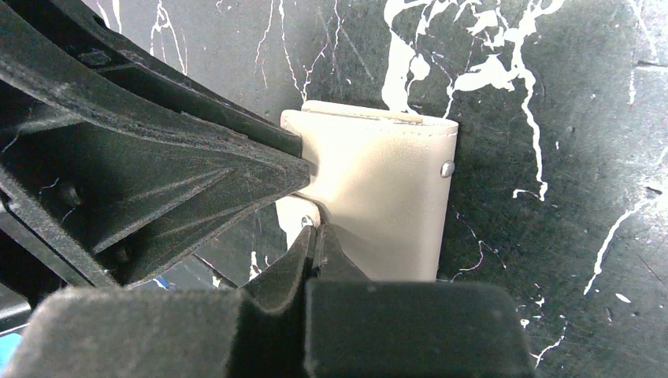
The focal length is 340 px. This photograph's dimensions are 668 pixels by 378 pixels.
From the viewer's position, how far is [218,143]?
0.107 m

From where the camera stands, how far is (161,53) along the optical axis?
20.6 cm

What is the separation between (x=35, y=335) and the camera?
31mm

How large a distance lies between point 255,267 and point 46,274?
0.455 feet

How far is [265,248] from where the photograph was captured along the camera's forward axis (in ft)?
0.723

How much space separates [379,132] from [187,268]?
243 mm

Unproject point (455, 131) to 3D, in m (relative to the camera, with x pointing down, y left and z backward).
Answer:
(-0.022, -0.043, -0.121)

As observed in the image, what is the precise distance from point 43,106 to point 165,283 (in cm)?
30.2

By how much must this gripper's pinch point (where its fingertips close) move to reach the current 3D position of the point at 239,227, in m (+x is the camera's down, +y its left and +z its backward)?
(0.006, 0.055, -0.079)

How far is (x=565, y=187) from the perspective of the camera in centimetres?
11.4

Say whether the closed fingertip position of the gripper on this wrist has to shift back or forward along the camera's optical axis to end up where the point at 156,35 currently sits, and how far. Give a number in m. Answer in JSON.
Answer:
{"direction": "forward", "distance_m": 0.053}

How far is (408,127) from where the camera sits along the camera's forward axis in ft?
0.394

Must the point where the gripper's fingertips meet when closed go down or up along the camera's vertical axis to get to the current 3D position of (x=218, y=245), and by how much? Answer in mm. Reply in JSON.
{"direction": "down", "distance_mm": 21}

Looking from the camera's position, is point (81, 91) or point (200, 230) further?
point (200, 230)

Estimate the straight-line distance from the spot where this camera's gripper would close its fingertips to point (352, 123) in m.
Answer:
0.050

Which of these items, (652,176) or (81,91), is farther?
(652,176)

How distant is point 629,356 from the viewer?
4.84 inches

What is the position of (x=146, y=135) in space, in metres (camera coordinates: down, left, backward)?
(-0.015, 0.049, -0.087)

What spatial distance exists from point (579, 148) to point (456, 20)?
0.190 feet

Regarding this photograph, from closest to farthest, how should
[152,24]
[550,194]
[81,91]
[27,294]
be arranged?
[81,91] < [27,294] < [550,194] < [152,24]

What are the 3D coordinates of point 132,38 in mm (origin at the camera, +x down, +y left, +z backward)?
(-99, 130, -217)

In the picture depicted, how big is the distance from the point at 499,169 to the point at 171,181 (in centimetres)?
11.4

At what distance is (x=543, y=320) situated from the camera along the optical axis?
0.445 ft

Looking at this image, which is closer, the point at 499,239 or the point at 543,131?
the point at 543,131

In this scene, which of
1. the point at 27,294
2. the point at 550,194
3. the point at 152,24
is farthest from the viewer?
the point at 152,24

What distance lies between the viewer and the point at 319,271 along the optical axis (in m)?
0.091

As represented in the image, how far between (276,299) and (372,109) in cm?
9.5
